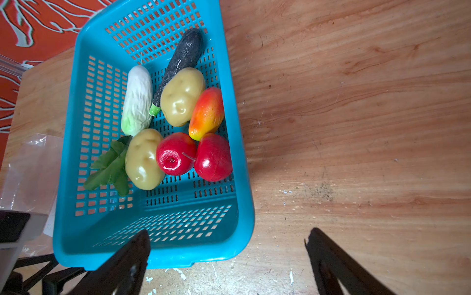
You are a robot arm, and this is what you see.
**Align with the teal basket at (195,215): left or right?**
left

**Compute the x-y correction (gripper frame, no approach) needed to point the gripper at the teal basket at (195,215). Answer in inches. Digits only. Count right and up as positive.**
[-1.8, -3.9]

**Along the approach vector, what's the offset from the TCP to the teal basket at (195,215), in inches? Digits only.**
3.9

